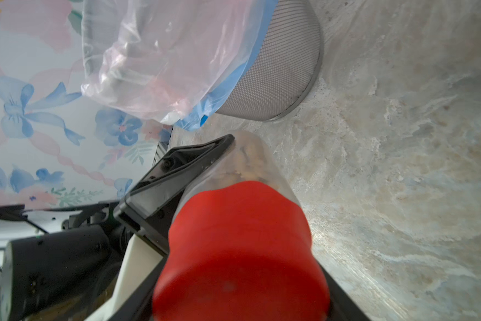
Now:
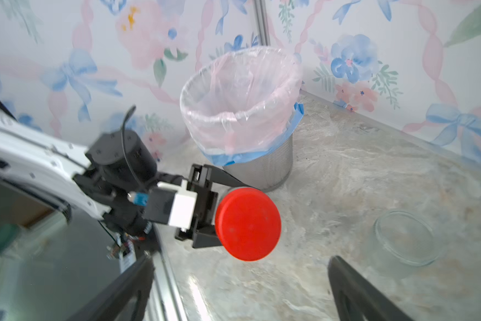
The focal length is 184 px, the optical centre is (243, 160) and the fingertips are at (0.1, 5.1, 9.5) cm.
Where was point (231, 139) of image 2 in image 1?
[165, 89]
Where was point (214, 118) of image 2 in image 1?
[100, 79]
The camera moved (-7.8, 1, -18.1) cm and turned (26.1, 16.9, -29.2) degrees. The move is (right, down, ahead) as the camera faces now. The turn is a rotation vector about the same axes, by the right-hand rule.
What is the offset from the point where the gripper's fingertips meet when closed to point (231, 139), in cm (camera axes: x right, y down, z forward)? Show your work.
Same point in image 1: (165, 89)
Lens distortion: small
Without the rotation = (165, 89) rotated by (-26.1, -16.9, 29.2) degrees = (134, 126)
Disparity in x = 134 - 231 = -97 px
Pixels from centre = 134 - 243 = -109 px
Depth = (focal length * move right - pixels from centre * move ahead) / disparity = (184 * (-7.8) - (-109) * (-18.1)) / (-97) = (-1435.2 - 1972.9) / (-97) = -3408.1 / (-97) = 35.1 cm
Right of the camera ≈ -2.3 cm
Down from the camera ≈ -3.7 cm
From the fingertips = (right, down, depth) - fingertips = (-2.3, -3.7, 35.1) - (0.1, 5.1, 9.5) = (-2.4, -8.8, 25.6) cm
Between the fingers? no
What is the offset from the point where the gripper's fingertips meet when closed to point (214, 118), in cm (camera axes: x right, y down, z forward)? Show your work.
Same point in image 1: (100, 79)
Lens distortion: small
Without the rotation = (100, 79) rotated by (-26.1, -16.9, 29.2) degrees = (78, 81)
Disparity in x = 78 - 214 = -136 px
Pixels from centre = 78 - 243 = -165 px
Depth = (focal length * move right - pixels from centre * move ahead) / disparity = (184 * (-7.8) - (-165) * (-18.1)) / (-136) = (-1435.2 - 2986.5) / (-136) = -4421.7 / (-136) = 32.5 cm
Right of the camera ≈ -5.1 cm
Down from the camera ≈ -7.0 cm
From the fingertips = (right, down, depth) - fingertips = (-5.1, -7.0, 32.5) - (0.1, 5.1, 9.5) = (-5.2, -12.1, 23.0) cm
Between the fingers? no
